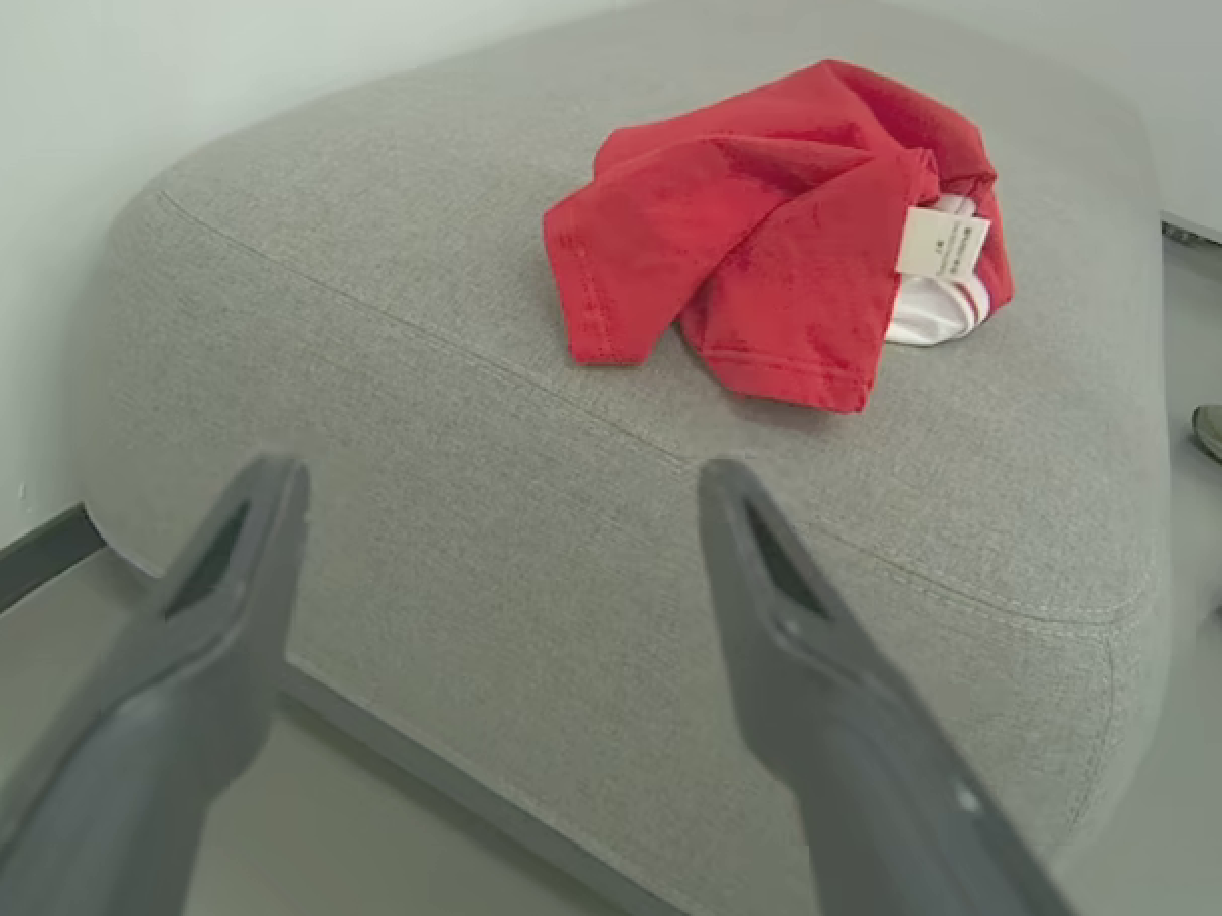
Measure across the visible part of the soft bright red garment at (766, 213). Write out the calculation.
True span: about 13.6 cm
Endpoints: (728, 98), (831, 410)
Span in pixels = sqrt((831 - 728)^2 + (410 - 98)^2) = 329 px
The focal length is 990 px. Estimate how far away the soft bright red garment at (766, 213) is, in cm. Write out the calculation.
Depth = focal length * true span / span in pixels = 990 * 13.6 / 329 = 40.9 cm
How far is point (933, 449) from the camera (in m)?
0.410
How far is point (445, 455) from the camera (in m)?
0.433
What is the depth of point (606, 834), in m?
0.477
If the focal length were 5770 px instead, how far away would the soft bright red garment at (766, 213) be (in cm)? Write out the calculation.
Depth = focal length * true span / span in pixels = 5770 * 13.6 / 329 = 238.5 cm
